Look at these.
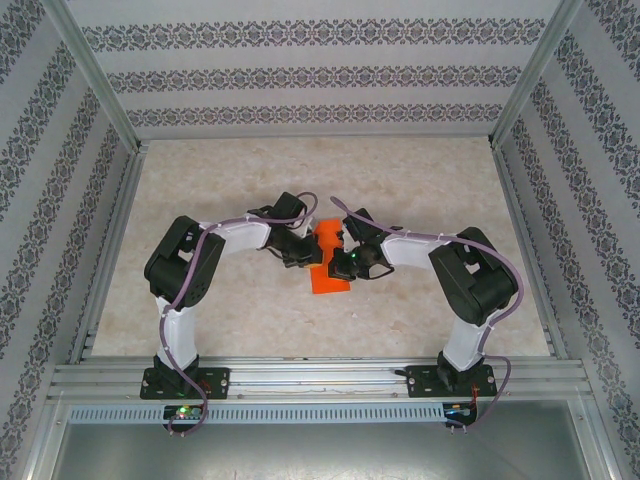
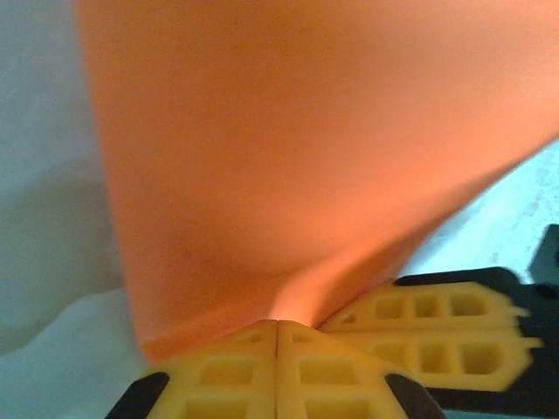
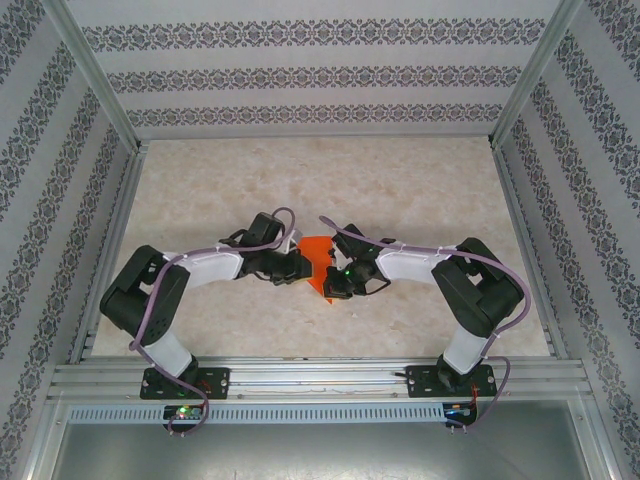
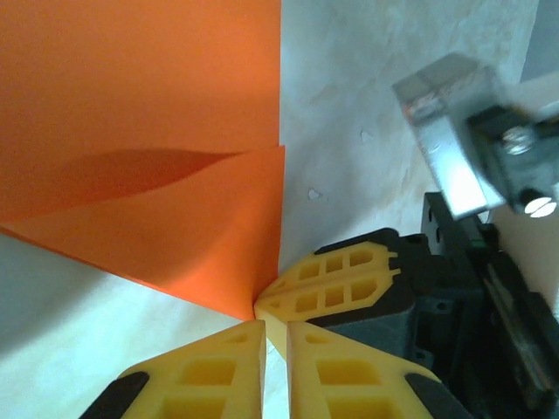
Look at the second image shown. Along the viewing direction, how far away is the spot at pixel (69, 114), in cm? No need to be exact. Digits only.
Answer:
5
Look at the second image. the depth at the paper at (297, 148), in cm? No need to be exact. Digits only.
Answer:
9
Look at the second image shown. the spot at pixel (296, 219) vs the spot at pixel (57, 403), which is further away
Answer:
spot at pixel (296, 219)
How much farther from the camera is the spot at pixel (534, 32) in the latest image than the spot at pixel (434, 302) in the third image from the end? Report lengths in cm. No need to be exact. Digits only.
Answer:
38
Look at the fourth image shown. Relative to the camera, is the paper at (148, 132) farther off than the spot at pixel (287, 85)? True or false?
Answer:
false
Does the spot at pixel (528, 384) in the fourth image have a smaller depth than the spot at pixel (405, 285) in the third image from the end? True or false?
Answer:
true
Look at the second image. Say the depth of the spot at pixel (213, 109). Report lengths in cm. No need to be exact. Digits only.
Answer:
7
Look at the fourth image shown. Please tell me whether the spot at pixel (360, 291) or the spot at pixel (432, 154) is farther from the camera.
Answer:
spot at pixel (360, 291)
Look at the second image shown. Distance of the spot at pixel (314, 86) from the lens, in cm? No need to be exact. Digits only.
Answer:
8
